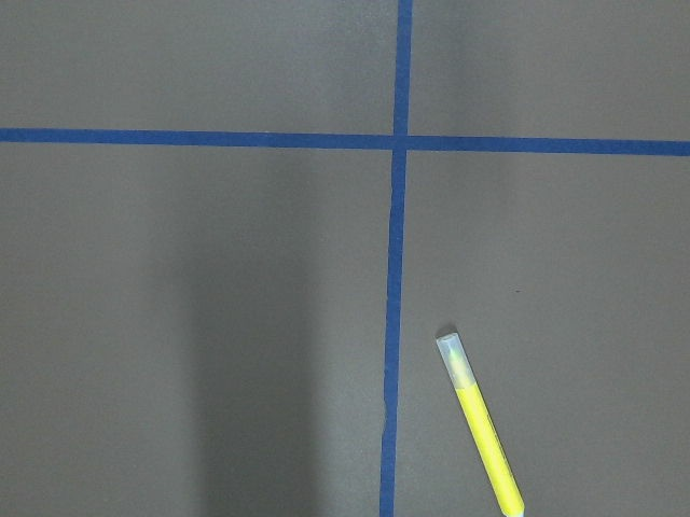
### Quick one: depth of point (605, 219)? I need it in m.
0.344 m

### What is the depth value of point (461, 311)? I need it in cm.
35.0 cm

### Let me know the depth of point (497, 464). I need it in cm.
34.6 cm

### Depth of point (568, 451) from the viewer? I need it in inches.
13.7 in

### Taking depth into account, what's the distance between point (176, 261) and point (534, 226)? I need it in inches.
10.0 in

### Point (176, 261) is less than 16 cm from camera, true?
no

